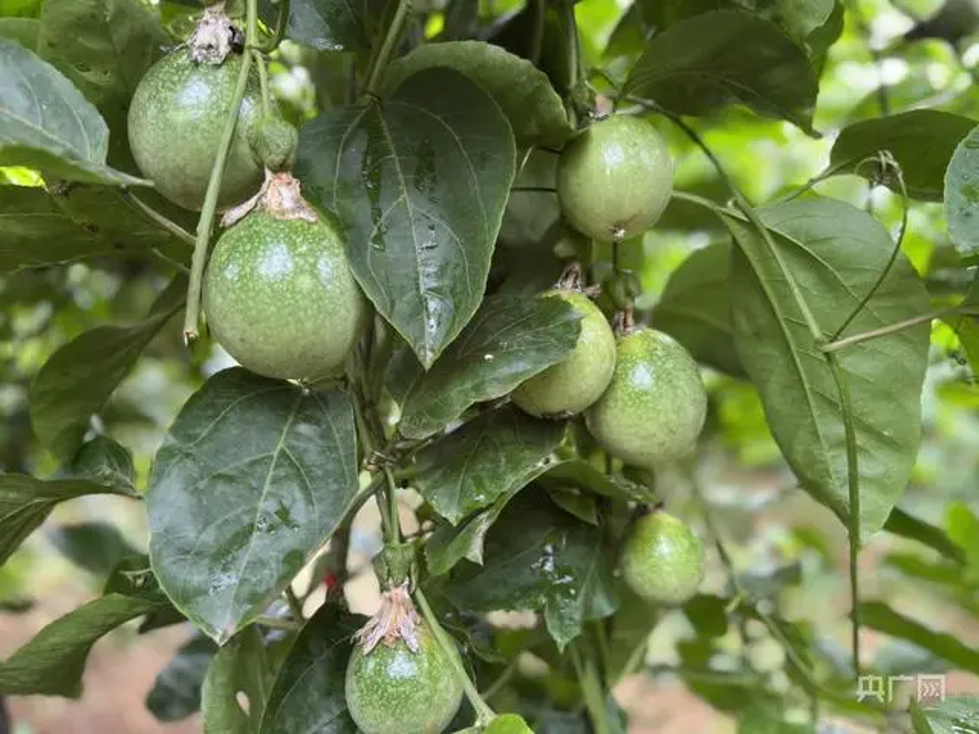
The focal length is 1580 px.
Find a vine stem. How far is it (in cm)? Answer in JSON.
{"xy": [819, 341], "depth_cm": 61.2}
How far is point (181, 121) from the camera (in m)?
0.528
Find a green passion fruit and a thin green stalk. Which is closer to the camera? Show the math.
Green passion fruit: pixel (283, 297), depth ≈ 50.8 cm
Thin green stalk: pixel (852, 500), depth ≈ 60.9 cm
Depths: 50.8 < 60.9
Closer to the camera: green passion fruit
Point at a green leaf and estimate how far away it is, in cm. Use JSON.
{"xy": [799, 361], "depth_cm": 64.7}
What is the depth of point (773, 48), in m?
0.621
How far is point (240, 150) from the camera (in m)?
0.533
